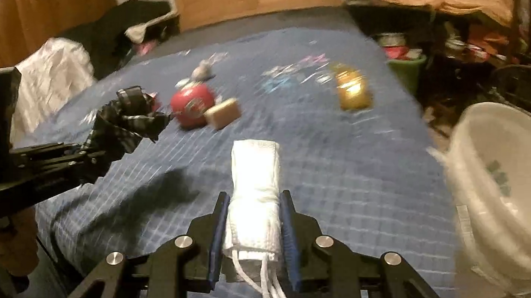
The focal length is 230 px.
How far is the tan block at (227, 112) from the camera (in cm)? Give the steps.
True size ~ 5.8 cm
Edges: (207, 122), (240, 106)
Size in pixels = sqrt((240 - 207)**2 + (122 - 106)**2) = 37 px
Depth = focal length * true size / size in pixels = 230 * 5.8 / 37 = 36.1 cm
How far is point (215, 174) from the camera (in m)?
0.254
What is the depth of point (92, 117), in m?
0.576
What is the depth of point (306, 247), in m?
0.075
